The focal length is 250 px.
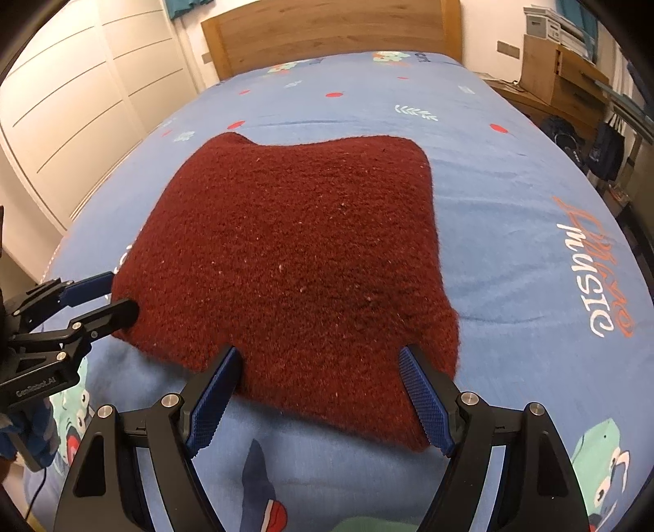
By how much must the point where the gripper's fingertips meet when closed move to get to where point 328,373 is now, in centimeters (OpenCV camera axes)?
(0.1, 1.0, -1.0)

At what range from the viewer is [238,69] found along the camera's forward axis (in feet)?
3.739

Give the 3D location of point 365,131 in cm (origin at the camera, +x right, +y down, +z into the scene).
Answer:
(6.7, -23.5, 34.9)

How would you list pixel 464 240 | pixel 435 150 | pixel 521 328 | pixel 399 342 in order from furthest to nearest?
1. pixel 435 150
2. pixel 464 240
3. pixel 521 328
4. pixel 399 342

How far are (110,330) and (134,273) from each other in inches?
1.87

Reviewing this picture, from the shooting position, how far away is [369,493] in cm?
11.0

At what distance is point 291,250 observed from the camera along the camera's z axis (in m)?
0.134

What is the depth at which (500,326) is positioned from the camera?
0.507 feet

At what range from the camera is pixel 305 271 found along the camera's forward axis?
5.11 inches

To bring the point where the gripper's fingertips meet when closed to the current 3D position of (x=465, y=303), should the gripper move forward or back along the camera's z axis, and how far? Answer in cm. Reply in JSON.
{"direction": "forward", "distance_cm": 4.1}

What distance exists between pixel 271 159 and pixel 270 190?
0.113 ft

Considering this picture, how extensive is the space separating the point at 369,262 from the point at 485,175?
0.258 metres

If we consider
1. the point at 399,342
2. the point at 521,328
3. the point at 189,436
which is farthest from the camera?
the point at 521,328

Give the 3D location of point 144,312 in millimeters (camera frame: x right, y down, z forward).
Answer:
(-126, 23, 144)

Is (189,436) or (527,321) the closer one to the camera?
(189,436)

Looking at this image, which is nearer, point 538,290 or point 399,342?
point 399,342

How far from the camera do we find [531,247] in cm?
18.7

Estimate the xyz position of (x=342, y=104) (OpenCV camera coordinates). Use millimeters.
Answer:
(40, -371, 443)

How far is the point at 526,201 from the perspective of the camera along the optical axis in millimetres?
222

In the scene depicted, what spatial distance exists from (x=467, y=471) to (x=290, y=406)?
96mm

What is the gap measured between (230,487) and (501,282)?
0.260 meters

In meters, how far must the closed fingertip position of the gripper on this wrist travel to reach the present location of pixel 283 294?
0.036

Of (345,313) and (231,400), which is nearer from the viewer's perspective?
(345,313)

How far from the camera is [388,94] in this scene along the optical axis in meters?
0.472

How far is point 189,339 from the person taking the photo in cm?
13.5

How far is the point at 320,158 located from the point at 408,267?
97 millimetres

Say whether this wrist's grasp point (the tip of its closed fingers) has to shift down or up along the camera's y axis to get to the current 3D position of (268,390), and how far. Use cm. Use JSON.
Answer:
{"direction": "down", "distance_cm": 2.2}
